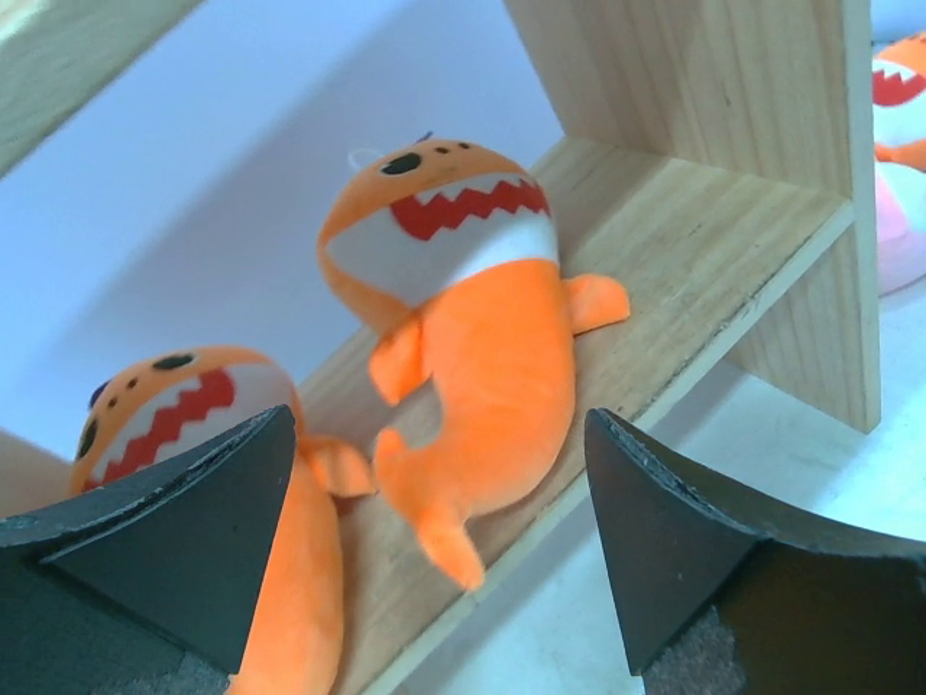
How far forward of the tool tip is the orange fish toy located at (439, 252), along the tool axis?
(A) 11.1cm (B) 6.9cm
(A)
